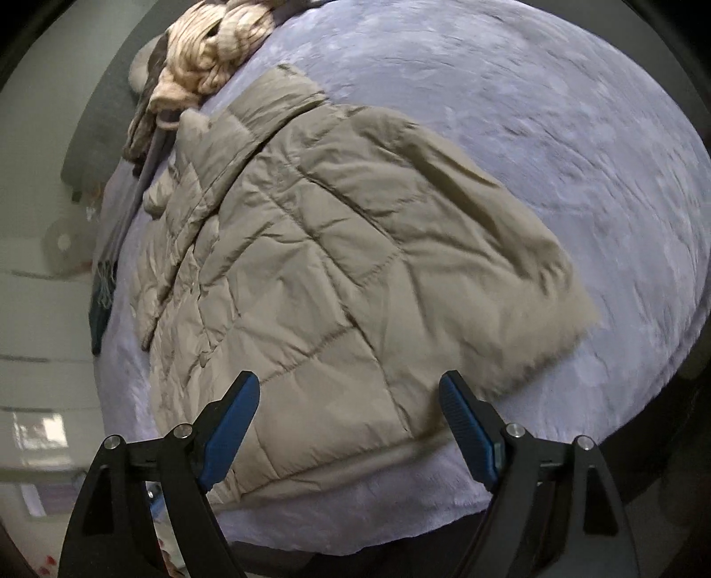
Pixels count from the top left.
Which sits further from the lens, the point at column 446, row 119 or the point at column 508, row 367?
the point at column 446, row 119

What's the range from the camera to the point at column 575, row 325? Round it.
4 inches

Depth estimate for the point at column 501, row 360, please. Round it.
5 inches

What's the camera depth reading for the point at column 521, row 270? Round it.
5 inches

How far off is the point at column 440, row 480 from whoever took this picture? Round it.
5 inches

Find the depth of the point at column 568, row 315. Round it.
4 inches

